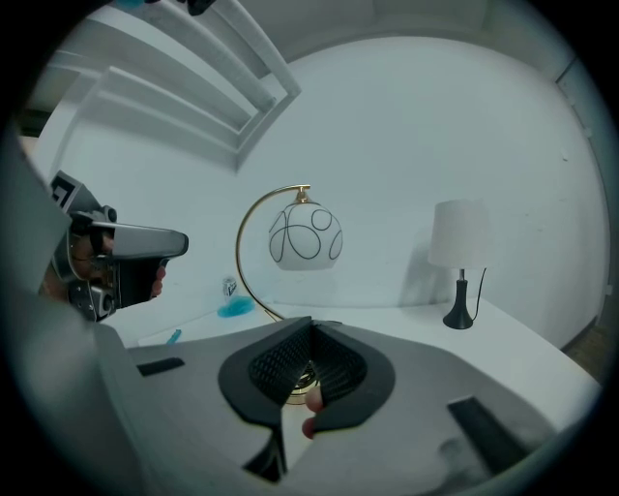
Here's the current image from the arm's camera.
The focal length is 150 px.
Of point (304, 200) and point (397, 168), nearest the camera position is point (304, 200).
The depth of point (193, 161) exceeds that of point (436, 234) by 0.250 meters.
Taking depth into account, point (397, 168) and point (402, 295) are 0.517 meters apart.
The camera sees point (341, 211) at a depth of 0.597 meters.
